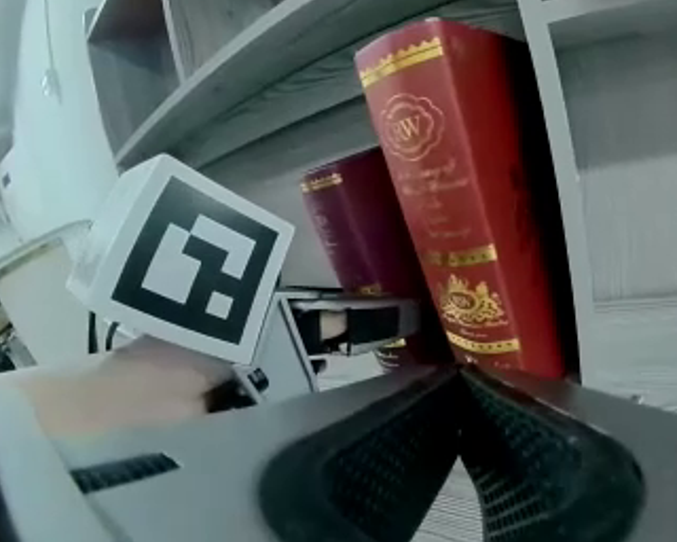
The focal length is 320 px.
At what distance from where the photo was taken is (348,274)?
0.743 feet

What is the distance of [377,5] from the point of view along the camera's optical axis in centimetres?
19.3

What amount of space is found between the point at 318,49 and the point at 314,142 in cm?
13.6

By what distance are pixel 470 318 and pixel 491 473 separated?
0.087 m

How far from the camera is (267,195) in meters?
0.504

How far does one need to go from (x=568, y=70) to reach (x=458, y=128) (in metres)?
0.187

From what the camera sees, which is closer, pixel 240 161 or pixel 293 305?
pixel 293 305

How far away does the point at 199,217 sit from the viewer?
13.0 centimetres

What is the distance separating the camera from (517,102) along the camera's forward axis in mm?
144

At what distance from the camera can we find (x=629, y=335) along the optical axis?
0.697 ft

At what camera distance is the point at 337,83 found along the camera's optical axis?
31.5cm

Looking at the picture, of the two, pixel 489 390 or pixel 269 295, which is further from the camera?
pixel 269 295

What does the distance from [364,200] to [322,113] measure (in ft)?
0.727

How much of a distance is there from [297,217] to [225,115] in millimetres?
178

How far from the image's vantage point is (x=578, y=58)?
17.4 centimetres

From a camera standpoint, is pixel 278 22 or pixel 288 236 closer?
pixel 288 236

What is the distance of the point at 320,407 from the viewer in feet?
0.288

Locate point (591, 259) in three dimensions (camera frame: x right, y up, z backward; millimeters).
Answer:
(246, 2, -253)

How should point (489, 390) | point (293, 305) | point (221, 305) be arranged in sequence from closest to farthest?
point (489, 390)
point (221, 305)
point (293, 305)

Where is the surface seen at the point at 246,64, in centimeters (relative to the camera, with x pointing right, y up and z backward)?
(-9.5, 17.7, -26.6)

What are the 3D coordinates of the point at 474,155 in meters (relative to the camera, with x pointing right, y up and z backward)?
(0.056, 0.049, -0.121)

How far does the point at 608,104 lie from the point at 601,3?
0.151 metres

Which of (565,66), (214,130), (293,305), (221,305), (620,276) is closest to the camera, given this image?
(221,305)
